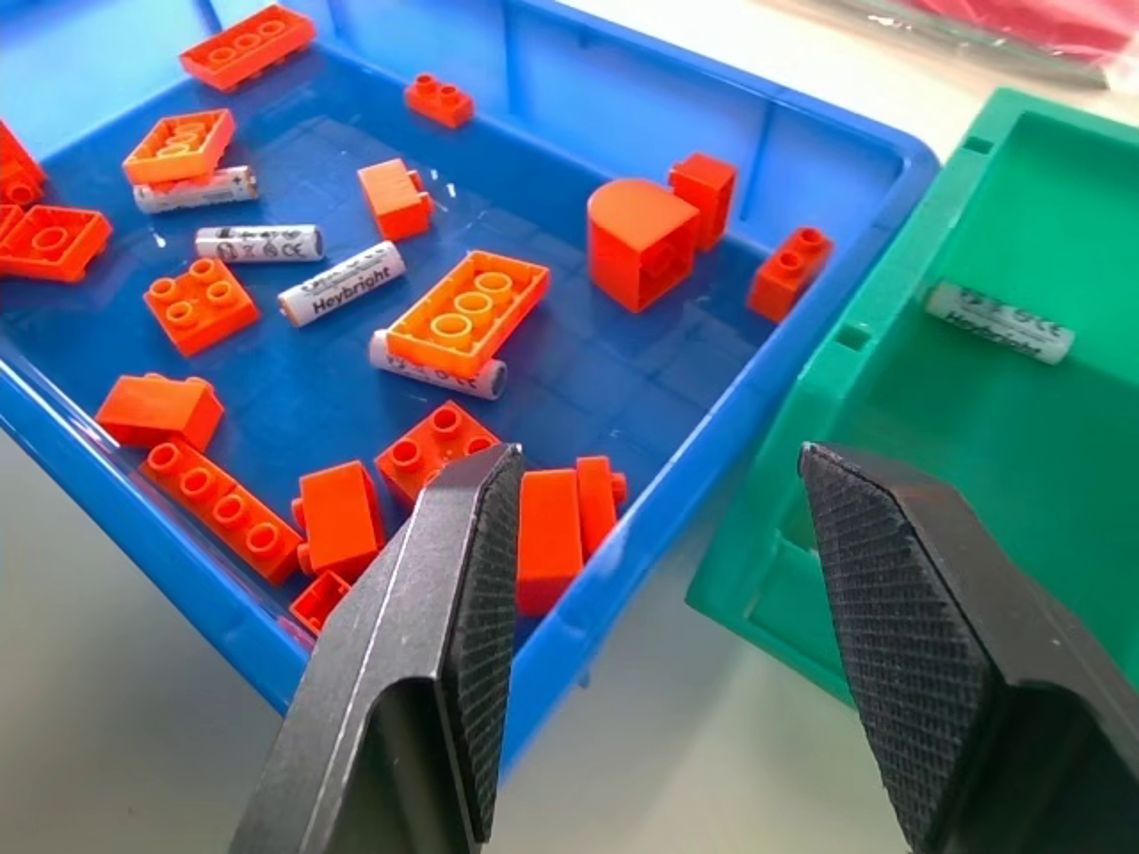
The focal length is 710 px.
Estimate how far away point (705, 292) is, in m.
0.262
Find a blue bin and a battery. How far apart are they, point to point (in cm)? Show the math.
Blue bin: at (748, 107), depth: about 24.0 cm
Battery: at (340, 281), depth: about 25.8 cm
Offset across the image: about 15.6 cm
Depth offset = 25.8 - 24.0 = 1.8 cm
Distance = sqrt(offset across the image^2 + depth offset^2) = sqrt(15.6^2 + 1.8^2) = 15.7 cm
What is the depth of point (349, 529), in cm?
19.3
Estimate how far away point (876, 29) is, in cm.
38.4
